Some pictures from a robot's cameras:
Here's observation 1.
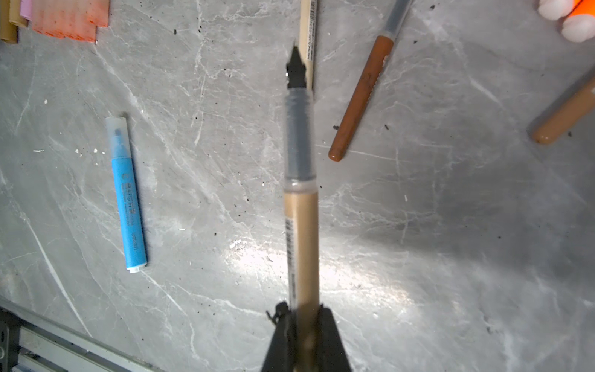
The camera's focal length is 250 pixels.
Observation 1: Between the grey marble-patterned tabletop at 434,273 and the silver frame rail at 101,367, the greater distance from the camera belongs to the silver frame rail.
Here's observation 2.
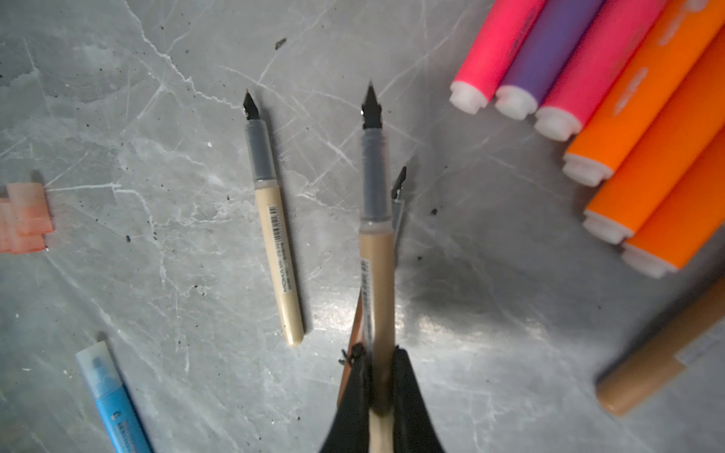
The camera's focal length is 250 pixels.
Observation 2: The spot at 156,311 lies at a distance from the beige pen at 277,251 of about 120 mm.
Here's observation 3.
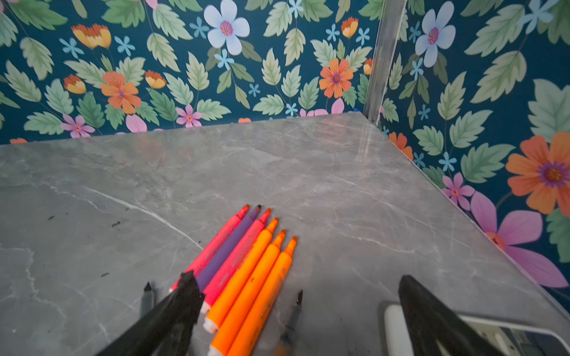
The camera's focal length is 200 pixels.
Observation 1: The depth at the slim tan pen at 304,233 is 77 mm.
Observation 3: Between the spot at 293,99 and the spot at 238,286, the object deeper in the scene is the spot at 293,99.
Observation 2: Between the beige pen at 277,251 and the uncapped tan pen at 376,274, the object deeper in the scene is the beige pen.
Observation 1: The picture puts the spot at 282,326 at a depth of 85 mm.
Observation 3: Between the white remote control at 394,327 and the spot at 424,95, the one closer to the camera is the white remote control at 394,327.
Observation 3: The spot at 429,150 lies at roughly 382 mm from the camera.
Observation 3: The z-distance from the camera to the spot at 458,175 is 327 mm.
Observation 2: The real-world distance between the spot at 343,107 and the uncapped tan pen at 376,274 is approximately 78 mm.
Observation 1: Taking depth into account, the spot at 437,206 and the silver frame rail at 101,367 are 343 mm apart.
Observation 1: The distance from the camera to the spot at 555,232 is 145 mm.
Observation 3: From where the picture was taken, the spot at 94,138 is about 447 mm away.
